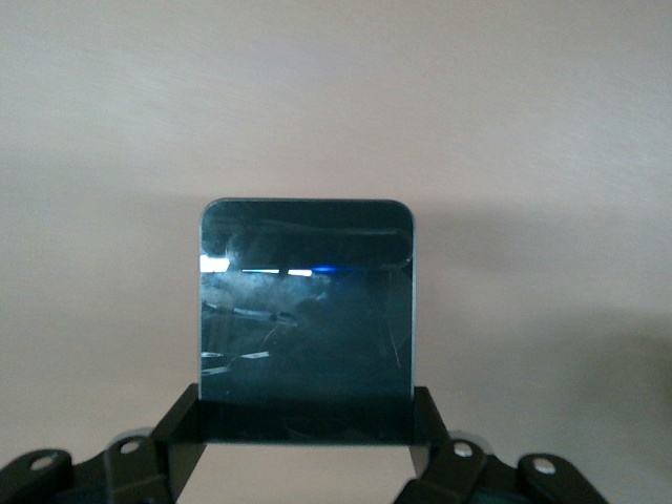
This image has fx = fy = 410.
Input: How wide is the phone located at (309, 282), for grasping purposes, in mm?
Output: Around 74 millimeters, I'd say.
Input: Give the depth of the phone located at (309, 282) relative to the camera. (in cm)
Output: Roughly 14.2 centimeters.
